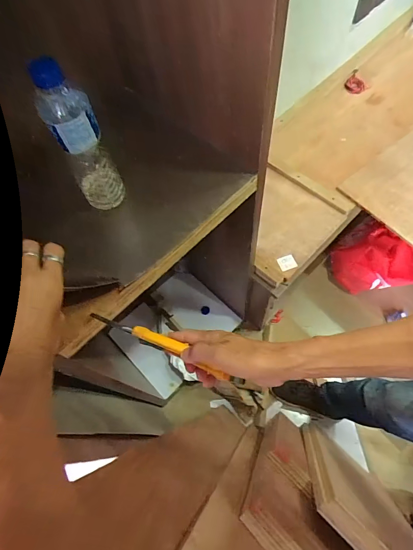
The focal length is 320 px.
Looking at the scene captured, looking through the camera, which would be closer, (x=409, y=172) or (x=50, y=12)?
(x=50, y=12)

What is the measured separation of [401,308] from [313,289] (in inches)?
14.47

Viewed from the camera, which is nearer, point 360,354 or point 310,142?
point 360,354

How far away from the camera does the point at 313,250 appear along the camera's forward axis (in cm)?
95.2

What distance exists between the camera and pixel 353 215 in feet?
3.36

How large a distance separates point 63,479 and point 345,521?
504 mm

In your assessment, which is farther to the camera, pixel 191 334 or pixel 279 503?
pixel 279 503

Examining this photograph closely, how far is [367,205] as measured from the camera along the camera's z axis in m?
1.02

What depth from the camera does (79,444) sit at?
1.637 feet

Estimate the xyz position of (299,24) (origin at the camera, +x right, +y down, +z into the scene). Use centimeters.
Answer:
(30.9, -83.1, 107.6)

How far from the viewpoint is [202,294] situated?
1.27 meters

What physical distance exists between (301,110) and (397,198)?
44.6cm

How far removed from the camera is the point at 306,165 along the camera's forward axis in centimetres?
109.4

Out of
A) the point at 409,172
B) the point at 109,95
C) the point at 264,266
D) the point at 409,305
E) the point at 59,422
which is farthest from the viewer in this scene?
the point at 409,305

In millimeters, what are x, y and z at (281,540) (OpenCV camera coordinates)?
(103, 363, 443)

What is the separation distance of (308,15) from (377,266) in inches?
34.70

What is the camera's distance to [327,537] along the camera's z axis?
523 mm

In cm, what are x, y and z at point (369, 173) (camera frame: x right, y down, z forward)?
(53.8, -33.4, 107.1)

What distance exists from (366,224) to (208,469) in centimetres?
111.2

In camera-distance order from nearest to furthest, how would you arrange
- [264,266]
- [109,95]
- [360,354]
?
[360,354]
[109,95]
[264,266]

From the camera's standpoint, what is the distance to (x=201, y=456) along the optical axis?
58.6 centimetres

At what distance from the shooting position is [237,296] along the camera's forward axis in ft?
3.78

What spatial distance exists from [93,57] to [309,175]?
0.76 m
